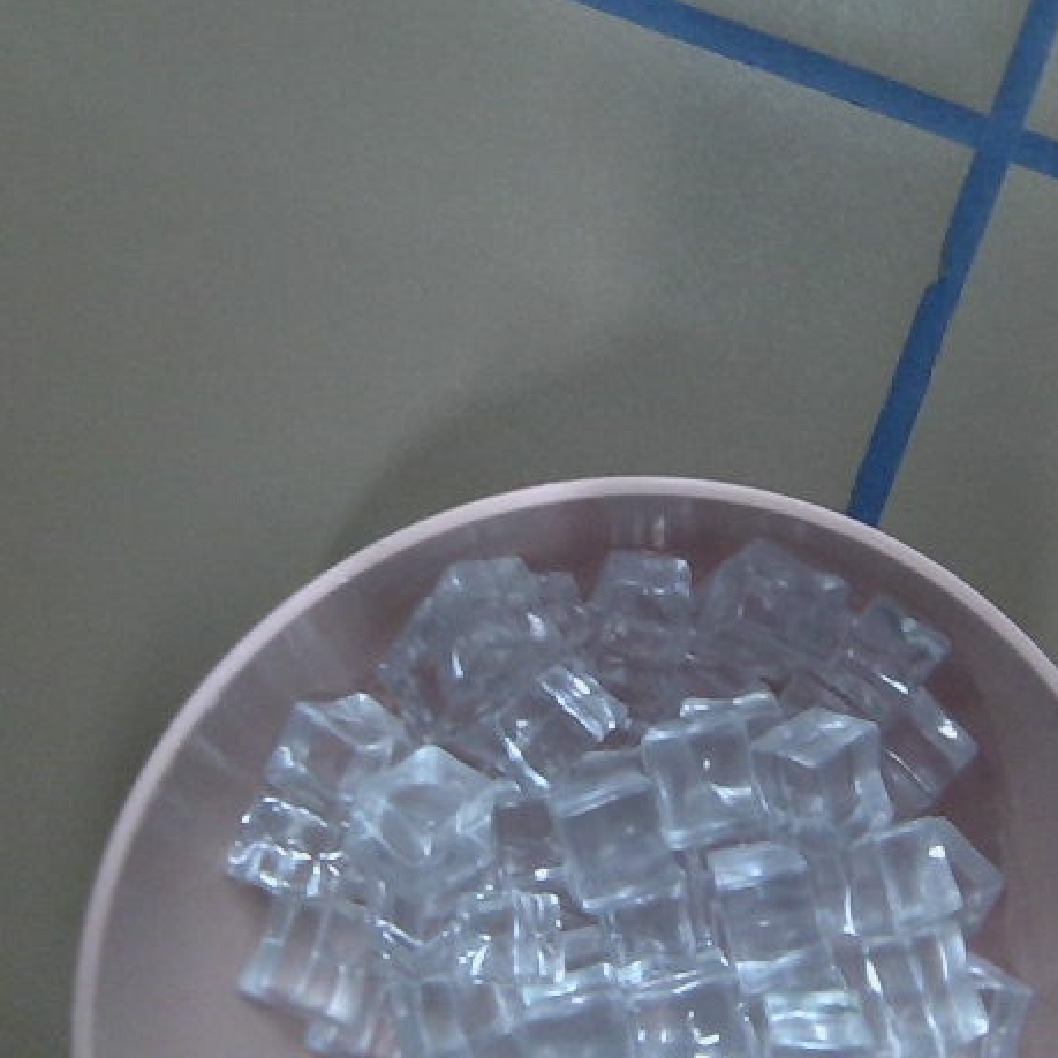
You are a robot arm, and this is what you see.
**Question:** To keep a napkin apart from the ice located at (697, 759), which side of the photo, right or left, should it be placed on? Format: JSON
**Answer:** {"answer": "left"}

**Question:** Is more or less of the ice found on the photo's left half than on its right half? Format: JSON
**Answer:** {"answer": "less"}

